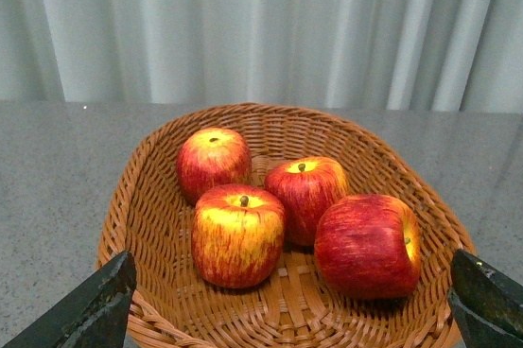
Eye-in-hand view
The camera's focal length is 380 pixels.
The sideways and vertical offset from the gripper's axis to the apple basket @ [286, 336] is 12mm to the right and 141mm down.
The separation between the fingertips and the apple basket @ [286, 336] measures 162mm.
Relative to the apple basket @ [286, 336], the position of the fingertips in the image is higher.
